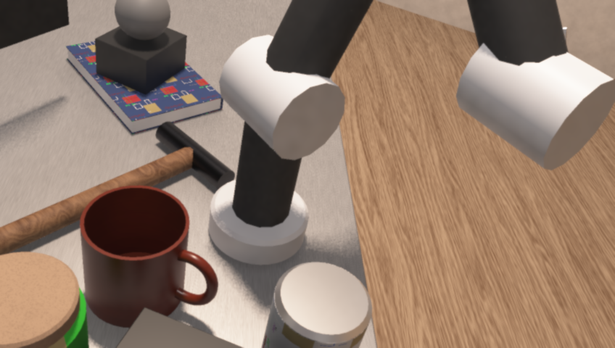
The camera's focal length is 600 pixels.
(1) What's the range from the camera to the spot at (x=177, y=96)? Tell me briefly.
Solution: Depth: 76.1 cm.
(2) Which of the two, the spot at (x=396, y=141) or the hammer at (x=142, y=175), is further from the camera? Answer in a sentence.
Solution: It would be the spot at (x=396, y=141).
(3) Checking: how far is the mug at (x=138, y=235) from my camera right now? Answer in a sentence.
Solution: I'd estimate 56.2 cm.
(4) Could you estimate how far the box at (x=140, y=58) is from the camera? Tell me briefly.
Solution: Looks like 72.1 cm.
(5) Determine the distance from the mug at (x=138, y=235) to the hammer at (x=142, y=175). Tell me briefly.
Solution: Around 9.0 cm.
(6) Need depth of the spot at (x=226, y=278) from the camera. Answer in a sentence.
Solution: It's about 57.8 cm away.
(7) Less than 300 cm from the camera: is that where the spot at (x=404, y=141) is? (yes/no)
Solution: yes
